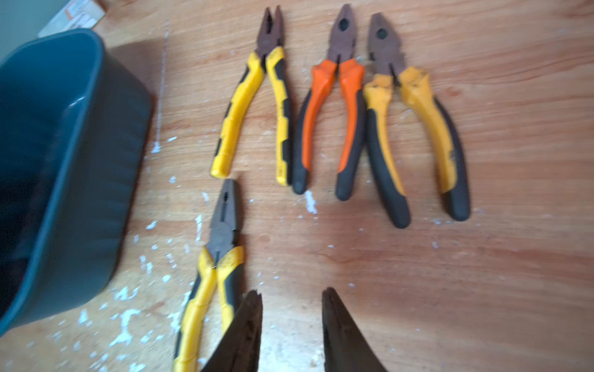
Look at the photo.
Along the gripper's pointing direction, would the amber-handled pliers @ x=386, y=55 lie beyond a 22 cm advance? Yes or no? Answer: no
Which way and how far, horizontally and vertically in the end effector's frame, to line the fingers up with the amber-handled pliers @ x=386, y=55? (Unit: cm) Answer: 7.6 cm right and 9.8 cm up
